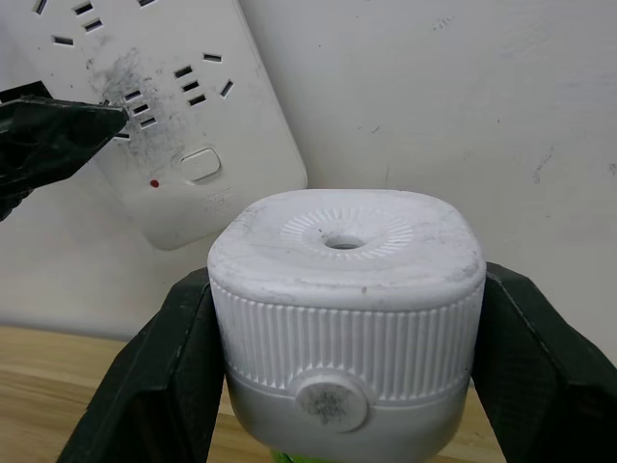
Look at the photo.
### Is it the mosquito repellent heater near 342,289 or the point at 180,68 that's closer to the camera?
mosquito repellent heater near 342,289

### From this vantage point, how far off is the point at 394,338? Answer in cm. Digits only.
6.2

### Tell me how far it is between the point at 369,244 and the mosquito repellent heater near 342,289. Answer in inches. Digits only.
0.9

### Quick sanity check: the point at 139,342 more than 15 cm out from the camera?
No.

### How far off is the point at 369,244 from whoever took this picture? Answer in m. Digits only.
0.080

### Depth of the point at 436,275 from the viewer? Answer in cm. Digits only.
6.4

